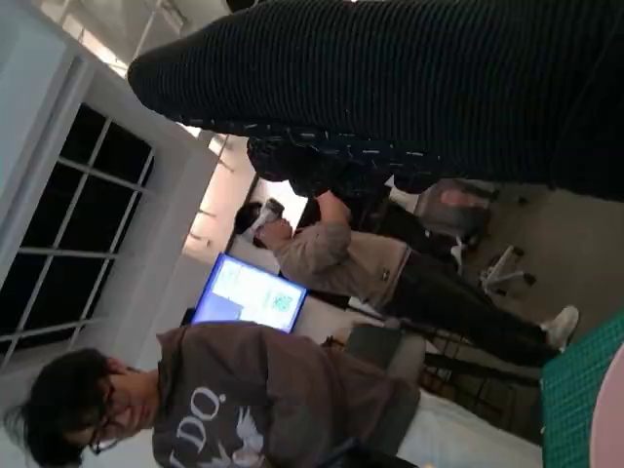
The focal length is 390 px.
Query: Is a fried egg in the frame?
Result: no
